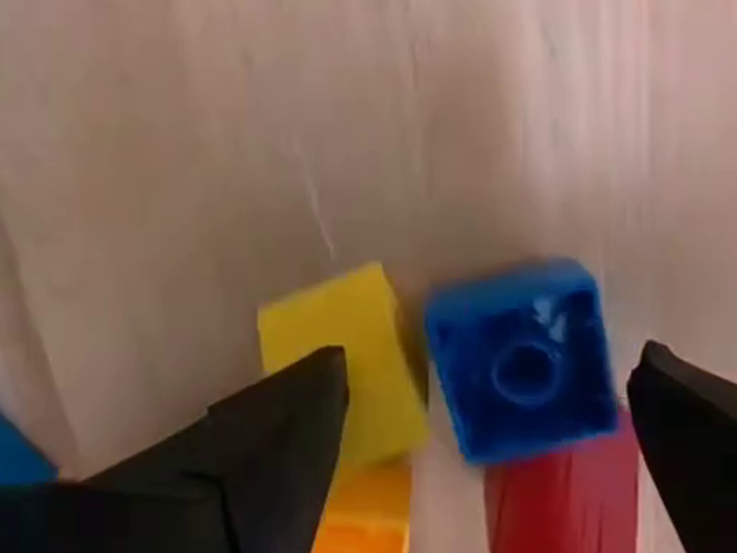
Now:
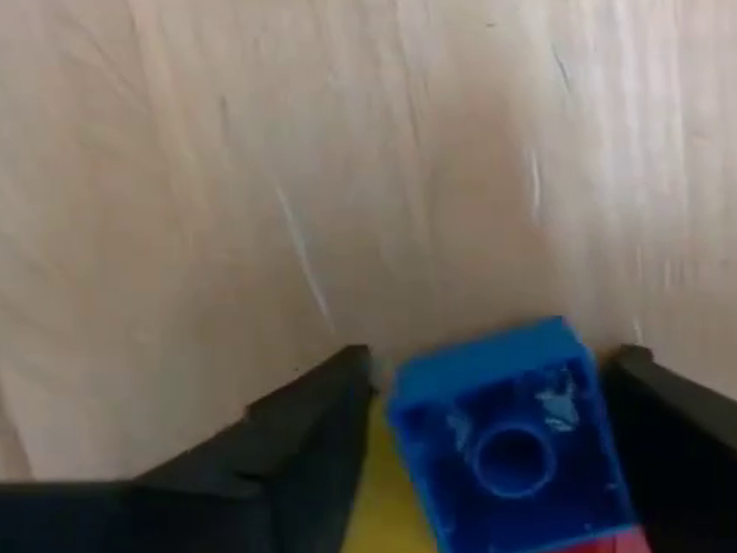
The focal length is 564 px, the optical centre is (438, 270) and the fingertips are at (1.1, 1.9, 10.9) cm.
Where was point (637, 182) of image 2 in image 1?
[607, 141]
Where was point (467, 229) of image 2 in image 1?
[463, 176]
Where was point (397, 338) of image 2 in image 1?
[395, 266]
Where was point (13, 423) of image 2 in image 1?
[35, 335]
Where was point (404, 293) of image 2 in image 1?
[404, 229]
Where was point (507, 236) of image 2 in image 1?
[497, 184]
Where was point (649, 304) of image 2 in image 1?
[611, 249]
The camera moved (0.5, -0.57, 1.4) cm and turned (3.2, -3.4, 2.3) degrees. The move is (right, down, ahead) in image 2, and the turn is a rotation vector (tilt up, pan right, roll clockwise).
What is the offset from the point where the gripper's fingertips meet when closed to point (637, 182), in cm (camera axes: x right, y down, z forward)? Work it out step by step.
Same point in image 1: (607, 141)
Lens distortion: small
With the camera's turn undone = (607, 141) rotated by (-3.2, 3.4, -2.3) degrees = (637, 164)
Parallax in y = 164 - 182 = -18 px
Pixels from centre = 164 - 270 = -106 px
Depth = (focal length * move down - pixels from centre * move ahead) / parallax = (564 * (-0.57) - (-106) * 1.4) / (-18) = (-321.48 - (-148.4)) / (-18) = -173.08 / (-18) = 9.6 cm
Right of the camera = (x - centre x) * depth / focal length = (637 - 438) * 9.6 / 564 = 3.4 cm
Down from the camera = (y - centre y) * depth / focal length = (182 - 270) * 9.6 / 564 = -1.5 cm
From the fingertips = (right, down, depth) - fingertips = (3.4, -1.5, 9.6) - (1.1, 1.9, 10.9) = (2.3, -3.4, -1.3) cm
Would the fingertips close on that exact spot? no
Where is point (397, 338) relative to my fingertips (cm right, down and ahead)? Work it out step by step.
Same point in image 1: (395, 266)
Lens distortion: small
With the camera's turn undone = (395, 266) rotated by (-3.2, 3.4, -2.3) degrees = (429, 299)
Parallax in y = 299 - 338 = -39 px
Pixels from centre = 299 - 270 = 29 px
Depth = (focal length * move down - pixels from centre * move ahead) / parallax = (564 * (-0.57) - 29 * 1.4) / (-39) = (-321.48 - 40.6) / (-39) = -362.08 / (-39) = 9.3 cm
Right of the camera = (x - centre x) * depth / focal length = (397 - 438) * 9.3 / 564 = -0.7 cm
Down from the camera = (y - centre y) * depth / focal length = (338 - 270) * 9.3 / 564 = 1.1 cm
From the fingertips = (right, down, depth) - fingertips = (-0.7, 1.1, 9.3) - (1.1, 1.9, 10.9) = (-1.8, -0.8, -1.6) cm
Would the fingertips close on that exact spot? maybe
